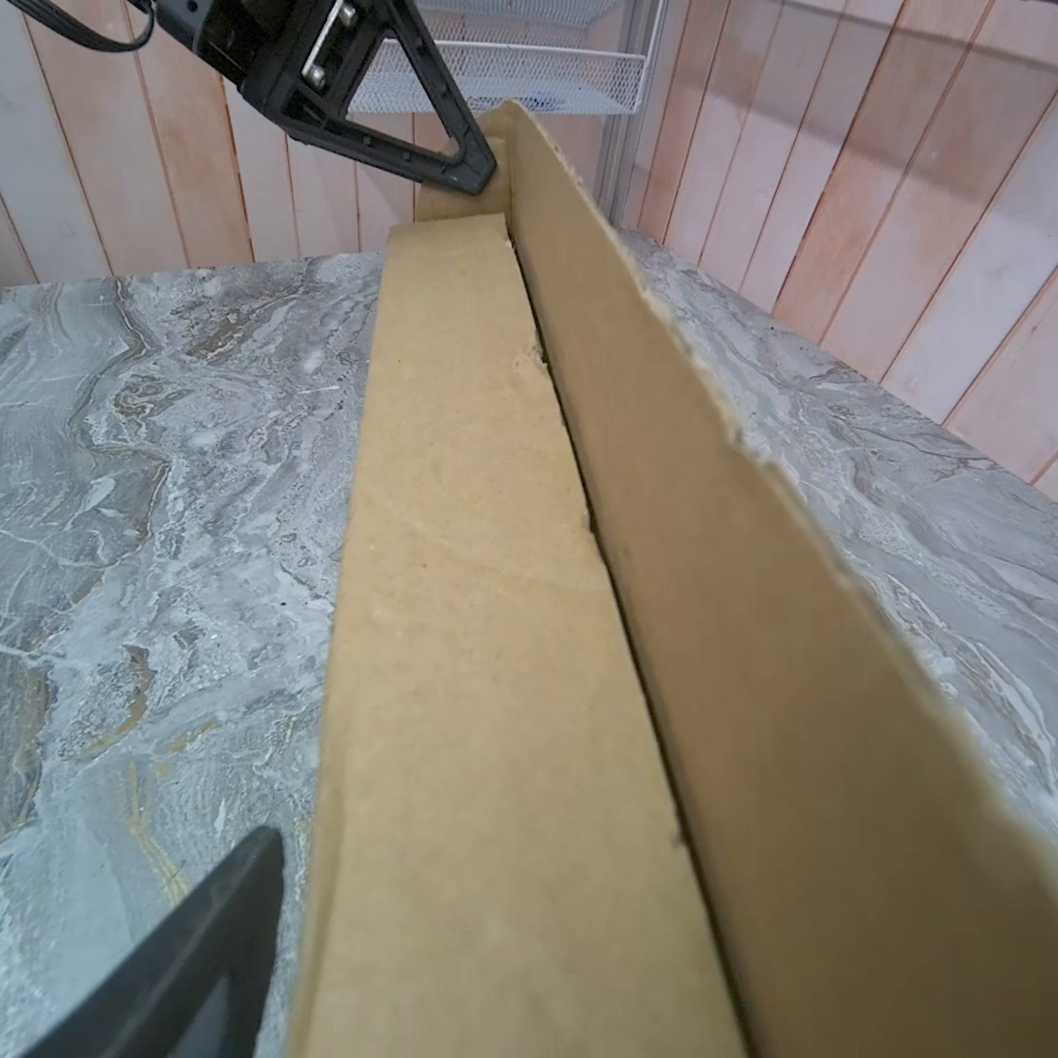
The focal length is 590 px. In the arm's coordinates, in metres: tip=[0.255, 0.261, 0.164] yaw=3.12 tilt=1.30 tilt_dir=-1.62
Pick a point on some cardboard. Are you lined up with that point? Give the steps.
Cardboard: pixel (472, 637)
Where the gripper would land if lowered vertically: (460, 1043)
Gap right in the picture ~ -0.009 m, ignoring height (the point only appears right of the landing spot because of the viewpoint)
Gap up in the picture ~ 0.026 m
Picture right, in the arm's axes = (cos(yaw), sin(yaw)) = (cos(3.12), sin(3.12)) = (-1.000, 0.022)
Picture up, in the arm's axes = (-sin(yaw), cos(yaw)) = (-0.022, -1.000)
Move = gap right * picture right + gap up * picture up = -0.009 * (-1.000, 0.022) + 0.026 * (-0.022, -1.000) = (0.008, -0.026) m
Goal = tip + move = (0.255, 0.261) + (0.008, -0.026) = (0.263, 0.235) m
Distance to move = sqrt(0.008**2 + (-0.026)**2) = 0.027 m
Lined up (within 0.02 m)? 0.027 >= 0.02, so no
